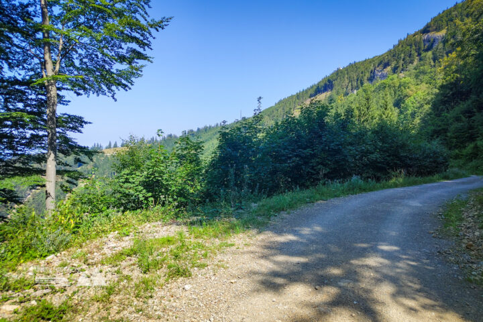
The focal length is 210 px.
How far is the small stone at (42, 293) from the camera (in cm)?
350.2
